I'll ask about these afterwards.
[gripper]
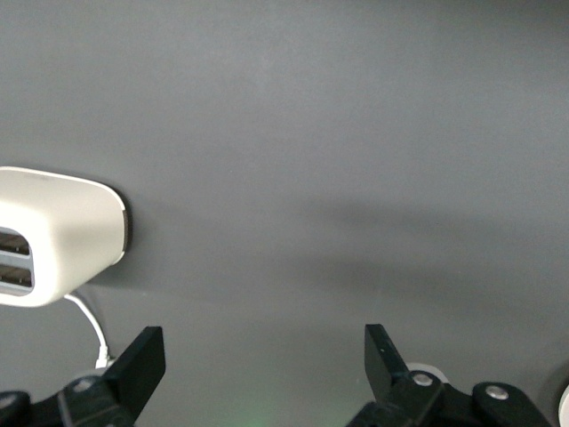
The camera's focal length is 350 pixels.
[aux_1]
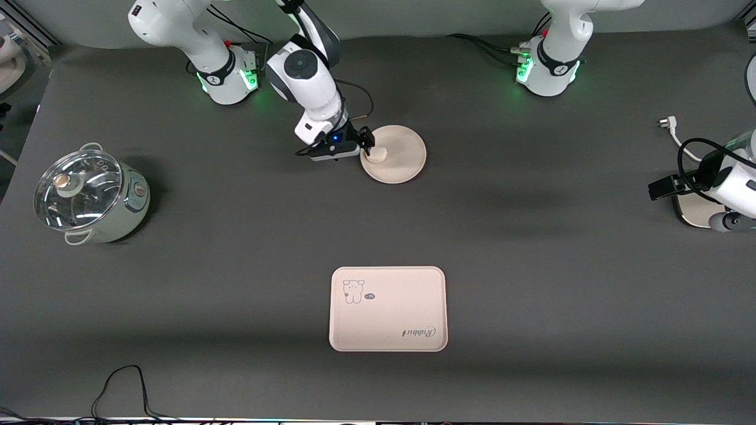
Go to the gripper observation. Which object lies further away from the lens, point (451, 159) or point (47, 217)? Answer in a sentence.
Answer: Point (451, 159) is the more distant one.
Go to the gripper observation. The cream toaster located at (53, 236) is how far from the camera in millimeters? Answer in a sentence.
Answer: It's roughly 400 mm from the lens.
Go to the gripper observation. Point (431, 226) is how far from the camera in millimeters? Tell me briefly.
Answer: About 498 mm from the camera.
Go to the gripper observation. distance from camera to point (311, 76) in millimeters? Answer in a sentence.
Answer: I'd say 458 mm.
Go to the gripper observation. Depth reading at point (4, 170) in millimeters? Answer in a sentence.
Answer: It's about 519 mm away.
